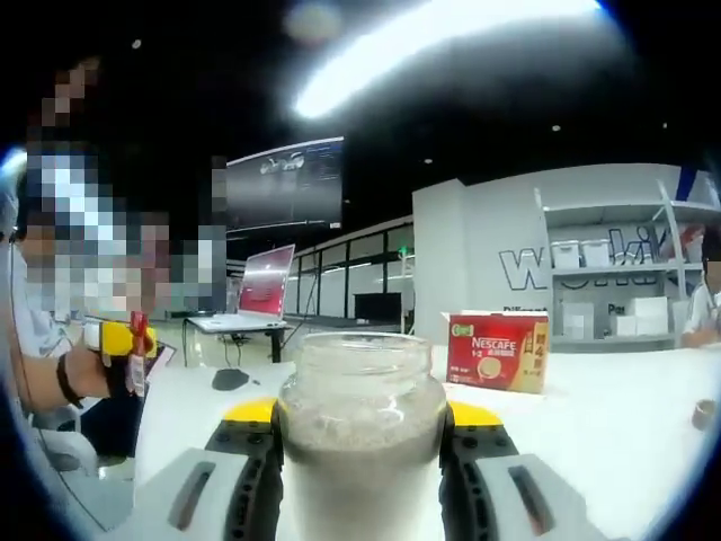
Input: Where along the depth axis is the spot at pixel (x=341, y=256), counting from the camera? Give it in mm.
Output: In this image, the depth of the spot at pixel (x=341, y=256) is roughly 4946 millimetres.
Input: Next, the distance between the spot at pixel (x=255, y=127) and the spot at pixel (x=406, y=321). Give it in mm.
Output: A straight line from the spot at pixel (x=255, y=127) to the spot at pixel (x=406, y=321) would be 2805 millimetres long.
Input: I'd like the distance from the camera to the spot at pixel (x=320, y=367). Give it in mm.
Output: Relative to the camera, the spot at pixel (x=320, y=367) sits at a depth of 83 millimetres.
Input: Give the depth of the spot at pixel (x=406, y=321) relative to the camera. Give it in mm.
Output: Looking through the camera, the spot at pixel (x=406, y=321) is about 2804 millimetres away.
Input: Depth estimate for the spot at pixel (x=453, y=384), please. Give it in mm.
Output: The spot at pixel (x=453, y=384) has a depth from the camera of 509 millimetres.
